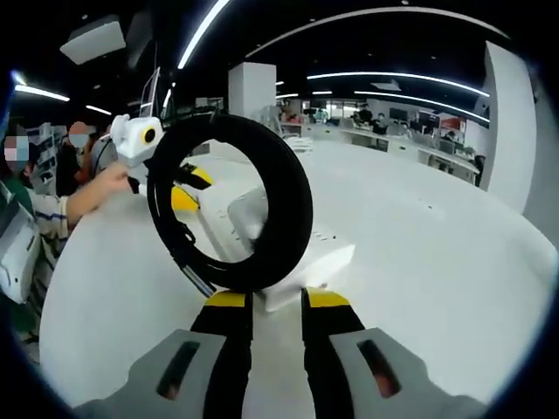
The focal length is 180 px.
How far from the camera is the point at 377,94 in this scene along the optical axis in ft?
12.877

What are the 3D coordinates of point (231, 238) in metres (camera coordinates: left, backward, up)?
(0.043, -0.163, -0.028)

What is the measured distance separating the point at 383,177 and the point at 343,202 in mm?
214

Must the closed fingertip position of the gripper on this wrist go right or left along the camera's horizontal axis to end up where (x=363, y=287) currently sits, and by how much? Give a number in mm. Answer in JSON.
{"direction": "right", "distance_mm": 62}

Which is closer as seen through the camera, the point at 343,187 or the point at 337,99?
the point at 343,187

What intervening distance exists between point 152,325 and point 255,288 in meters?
0.096

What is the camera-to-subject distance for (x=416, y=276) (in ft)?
0.442

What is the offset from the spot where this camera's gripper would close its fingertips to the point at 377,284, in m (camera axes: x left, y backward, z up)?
(-0.077, -0.008, -0.012)

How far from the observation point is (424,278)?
5.13 inches

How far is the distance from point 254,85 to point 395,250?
4663 millimetres

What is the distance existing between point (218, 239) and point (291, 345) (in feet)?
0.371

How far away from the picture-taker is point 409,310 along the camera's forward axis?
0.105 meters

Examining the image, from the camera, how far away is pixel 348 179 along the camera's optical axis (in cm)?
37.5

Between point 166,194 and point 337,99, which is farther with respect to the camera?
point 337,99

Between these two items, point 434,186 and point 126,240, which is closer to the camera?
point 126,240

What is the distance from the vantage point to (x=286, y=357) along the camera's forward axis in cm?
8.7

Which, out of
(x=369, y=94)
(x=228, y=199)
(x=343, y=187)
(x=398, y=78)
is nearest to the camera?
(x=228, y=199)

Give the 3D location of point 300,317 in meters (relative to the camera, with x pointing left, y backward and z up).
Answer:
(-0.016, -0.116, -0.079)

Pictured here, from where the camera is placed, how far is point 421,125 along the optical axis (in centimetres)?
318.6

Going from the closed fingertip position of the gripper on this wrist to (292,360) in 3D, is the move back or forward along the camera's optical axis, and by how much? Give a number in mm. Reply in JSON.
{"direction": "back", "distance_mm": 43}

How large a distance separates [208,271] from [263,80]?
15.879ft

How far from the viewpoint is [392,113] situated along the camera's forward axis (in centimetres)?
378.7

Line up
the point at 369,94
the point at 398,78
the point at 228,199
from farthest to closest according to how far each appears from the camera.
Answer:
the point at 369,94 → the point at 398,78 → the point at 228,199

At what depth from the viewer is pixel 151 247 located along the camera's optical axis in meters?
0.176

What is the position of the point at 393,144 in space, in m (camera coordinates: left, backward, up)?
(-1.331, -1.727, 0.733)

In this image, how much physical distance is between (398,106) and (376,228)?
5.342m

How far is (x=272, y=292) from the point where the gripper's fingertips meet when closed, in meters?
0.023
